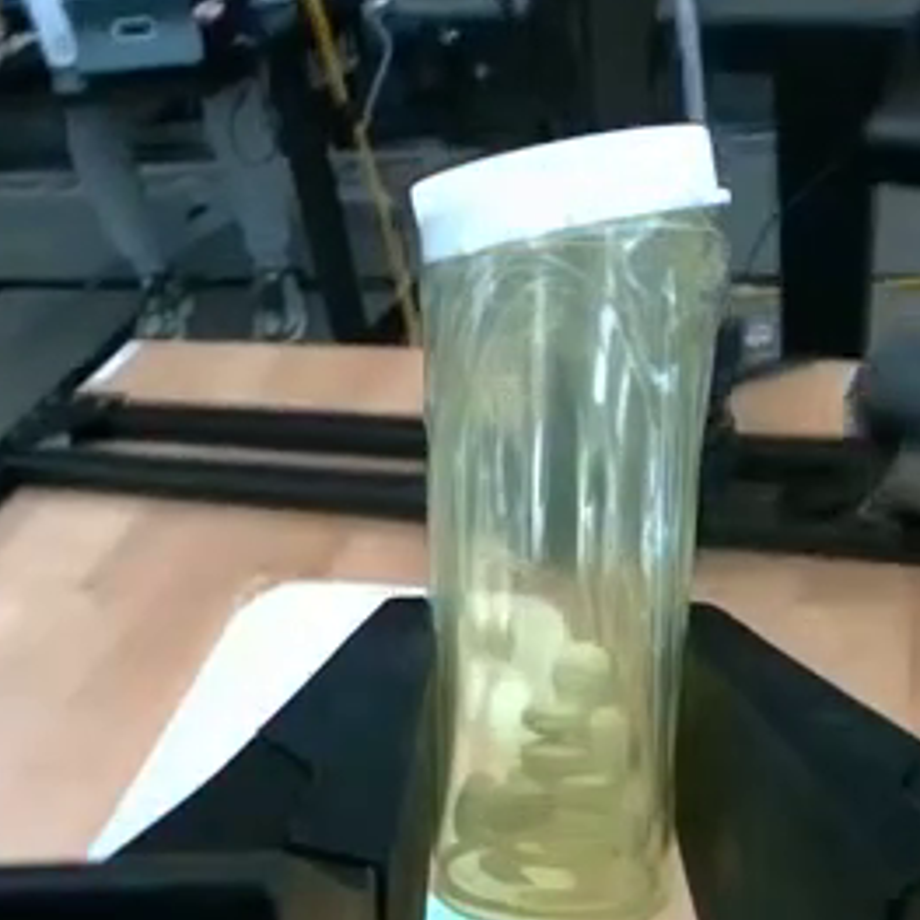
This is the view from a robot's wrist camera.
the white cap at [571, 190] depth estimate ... 9.1cm.
